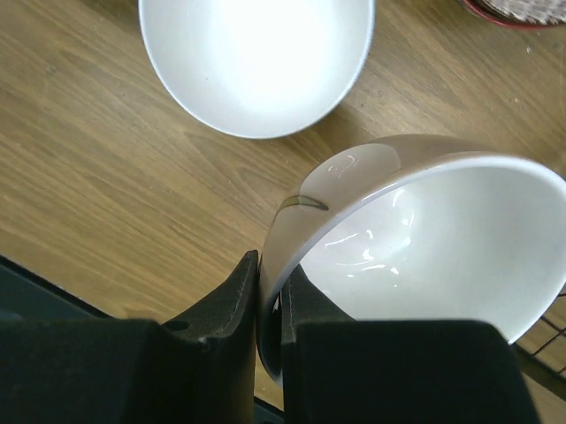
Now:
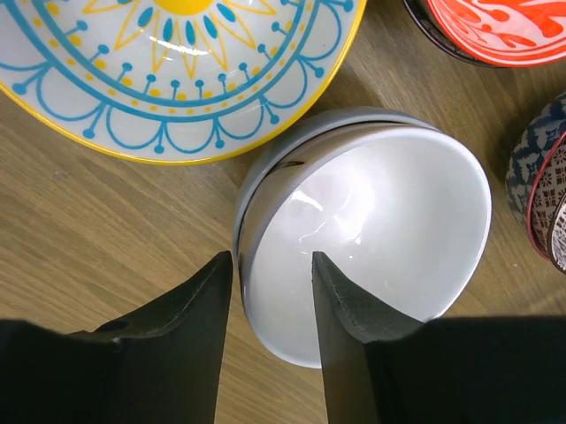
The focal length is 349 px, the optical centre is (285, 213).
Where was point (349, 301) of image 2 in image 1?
on the gripper
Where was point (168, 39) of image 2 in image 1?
out of view
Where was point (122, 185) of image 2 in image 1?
[97, 71]
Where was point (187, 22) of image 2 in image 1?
out of view
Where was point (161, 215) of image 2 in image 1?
[133, 95]
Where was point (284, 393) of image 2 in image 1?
hidden
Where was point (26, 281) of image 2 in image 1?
[45, 180]
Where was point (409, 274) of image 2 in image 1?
[334, 63]
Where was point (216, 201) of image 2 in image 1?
hidden
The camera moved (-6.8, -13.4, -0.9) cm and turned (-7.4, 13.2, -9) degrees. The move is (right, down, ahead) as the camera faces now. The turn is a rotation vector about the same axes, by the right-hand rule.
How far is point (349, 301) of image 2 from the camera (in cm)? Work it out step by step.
Same point in image 1: it moves with the camera, so can't triangulate
Depth ~ 9.0 cm
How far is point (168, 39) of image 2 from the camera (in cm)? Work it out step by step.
Same point in image 1: out of view, so can't triangulate
Depth ~ 14.0 cm
